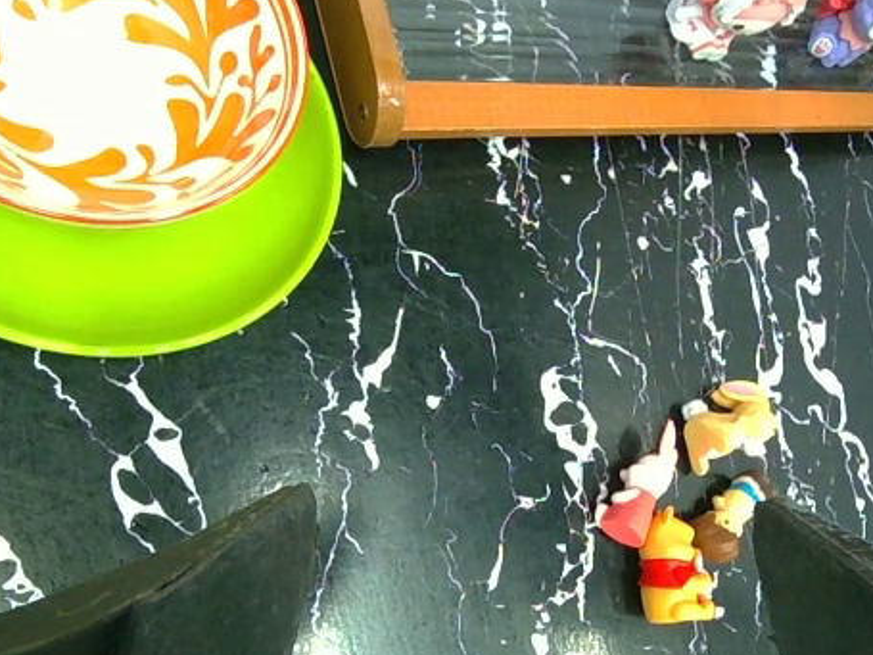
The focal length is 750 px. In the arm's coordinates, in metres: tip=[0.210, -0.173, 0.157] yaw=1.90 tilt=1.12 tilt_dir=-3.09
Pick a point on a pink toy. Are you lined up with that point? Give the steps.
Pink toy: pixel (624, 519)
Spot straight below the gripper: (341, 524)
Offset right in the picture ≈ 0.113 m
Offset up in the picture ≈ 0.005 m
Picture right, in the arm's axes = (cos(yaw), sin(yaw)) = (cos(1.90), sin(1.90)) = (-0.323, 0.946)
Picture up, in the arm's axes = (-sin(yaw), cos(yaw)) = (-0.946, -0.323)
Move = offset right * picture right + offset up * picture up = 0.113 * (-0.323, 0.946) + 0.005 * (-0.946, -0.323) = (-0.041, 0.105) m
Goal = tip + move = (0.210, -0.173) + (-0.041, 0.105) = (0.169, -0.068) m
Distance to move = sqrt((-0.041)^2 + 0.105^2) = 0.113 m
Lined up (within 0.02 m)? 0.113 >= 0.02, so no
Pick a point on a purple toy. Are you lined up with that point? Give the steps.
Purple toy: pixel (854, 25)
Spot straight below the gripper: (341, 524)
Offset right in the picture ≈ 0.241 m
Offset up in the picture ≈ 0.267 m
Picture right, in the arm's axes = (cos(yaw), sin(yaw)) = (cos(1.90), sin(1.90)) = (-0.323, 0.946)
Picture up, in the arm's axes = (-sin(yaw), cos(yaw)) = (-0.946, -0.323)
Move = offset right * picture right + offset up * picture up = 0.241 * (-0.323, 0.946) + 0.267 * (-0.946, -0.323) = (-0.330, 0.142) m
Goal = tip + move = (0.210, -0.173) + (-0.330, 0.142) = (-0.120, -0.031) m
Distance to move = sqrt((-0.330)^2 + 0.142^2) = 0.359 m
Lined up (within 0.02 m)? 0.359 >= 0.02, so no
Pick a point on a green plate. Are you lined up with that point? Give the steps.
Green plate: pixel (98, 291)
Spot straight below the gripper: (341, 524)
Offset right in the picture ≈ -0.085 m
Offset up in the picture ≈ 0.072 m
Picture right, in the arm's axes = (cos(yaw), sin(yaw)) = (cos(1.90), sin(1.90)) = (-0.323, 0.946)
Picture up, in the arm's axes = (-sin(yaw), cos(yaw)) = (-0.946, -0.323)
Move = offset right * picture right + offset up * picture up = -0.085 * (-0.323, 0.946) + 0.072 * (-0.946, -0.323) = (-0.041, -0.104) m
Goal = tip + move = (0.210, -0.173) + (-0.041, -0.104) = (0.169, -0.277) m
Distance to move = sqrt((-0.041)^2 + (-0.104)^2) = 0.112 m
Lined up (within 0.02 m)? 0.112 >= 0.02, so no
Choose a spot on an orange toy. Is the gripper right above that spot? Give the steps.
Orange toy: pixel (674, 582)
Spot straight below the gripper: (341, 524)
Offset right in the picture ≈ 0.136 m
Offset up in the picture ≈ -0.021 m
Picture right, in the arm's axes = (cos(yaw), sin(yaw)) = (cos(1.90), sin(1.90)) = (-0.323, 0.946)
Picture up, in the arm's axes = (-sin(yaw), cos(yaw)) = (-0.946, -0.323)
Move = offset right * picture right + offset up * picture up = 0.136 * (-0.323, 0.946) + (-0.021) * (-0.946, -0.323) = (-0.024, 0.135) m
Goal = tip + move = (0.210, -0.173) + (-0.024, 0.135) = (0.186, -0.038) m
Distance to move = sqrt((-0.024)^2 + 0.135^2) = 0.137 m
Lined up (within 0.02 m)? 0.137 >= 0.02, so no
